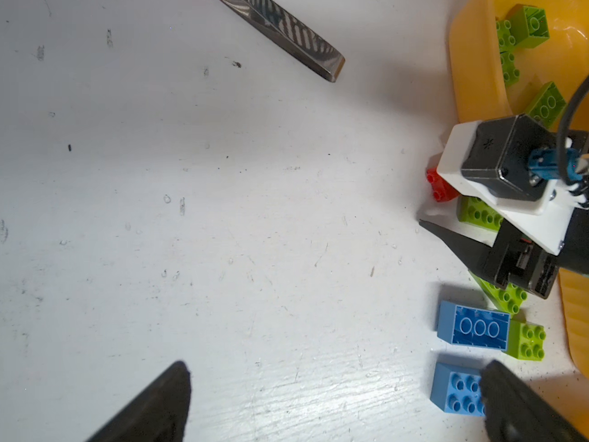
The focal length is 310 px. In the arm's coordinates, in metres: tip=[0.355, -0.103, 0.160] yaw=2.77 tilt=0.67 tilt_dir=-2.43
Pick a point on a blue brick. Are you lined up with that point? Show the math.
Blue brick: at (476, 327)
Going straight down, the gripper lands at: (263, 294)
Gap right in the picture ≈ 0.190 m
Gap up in the picture ≈ -0.036 m
Picture right, in the arm's axes = (cos(yaw), sin(yaw)) = (cos(2.77), sin(2.77)) = (-0.932, 0.363)
Picture up, in the arm's axes = (-sin(yaw), cos(yaw)) = (-0.363, -0.932)
Move = gap right × picture right + gap up × picture up = 0.190 × (-0.932, 0.363) + (-0.036) × (-0.363, -0.932) = (-0.164, 0.103) m
Goal = tip + move = (0.355, -0.103) + (-0.164, 0.103) = (0.191, 0.000) m
Distance to move = √((-0.164)² + 0.103²) = 0.194 m
Lined up (within 0.02 m)? 0.194 ≥ 0.02, so no
